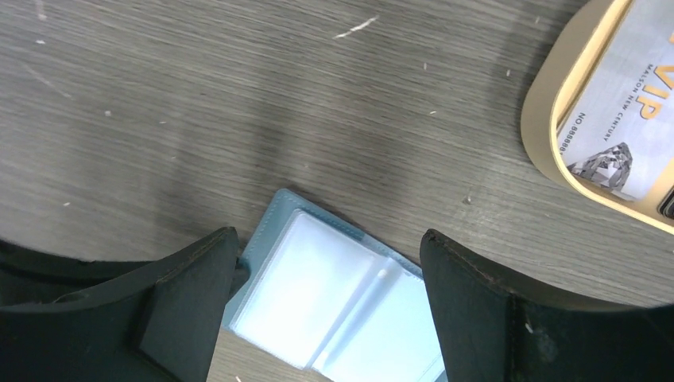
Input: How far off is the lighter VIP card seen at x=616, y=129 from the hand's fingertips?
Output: 157 mm from the fingertips.
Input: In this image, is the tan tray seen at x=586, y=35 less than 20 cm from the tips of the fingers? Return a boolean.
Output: true
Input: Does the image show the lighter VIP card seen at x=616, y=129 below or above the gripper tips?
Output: In the image, the lighter VIP card seen at x=616, y=129 is above the gripper tips.
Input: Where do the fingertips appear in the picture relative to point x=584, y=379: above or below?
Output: In the picture, the fingertips are above point x=584, y=379.
